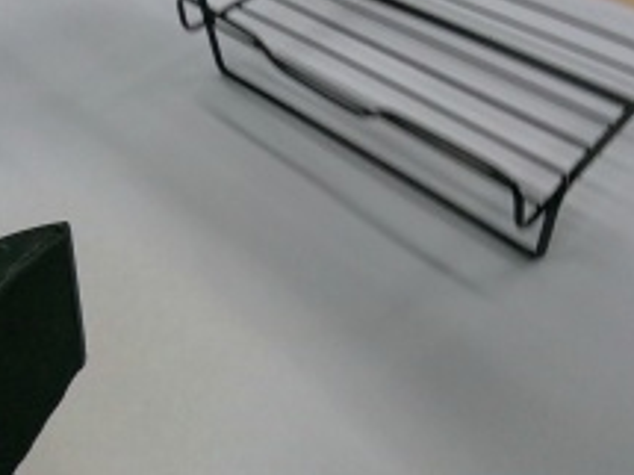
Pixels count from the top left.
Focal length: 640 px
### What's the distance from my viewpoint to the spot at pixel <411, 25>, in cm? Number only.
36

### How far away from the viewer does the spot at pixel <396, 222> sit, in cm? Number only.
27

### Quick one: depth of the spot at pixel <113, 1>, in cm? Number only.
41

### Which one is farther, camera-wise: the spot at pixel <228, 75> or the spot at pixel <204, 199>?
spot at pixel <228, 75>

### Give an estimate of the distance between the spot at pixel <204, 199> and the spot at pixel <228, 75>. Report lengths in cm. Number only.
9

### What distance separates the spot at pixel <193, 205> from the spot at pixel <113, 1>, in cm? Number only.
20

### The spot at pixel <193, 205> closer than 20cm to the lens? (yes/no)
no

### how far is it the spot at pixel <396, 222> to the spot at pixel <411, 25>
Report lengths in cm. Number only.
15

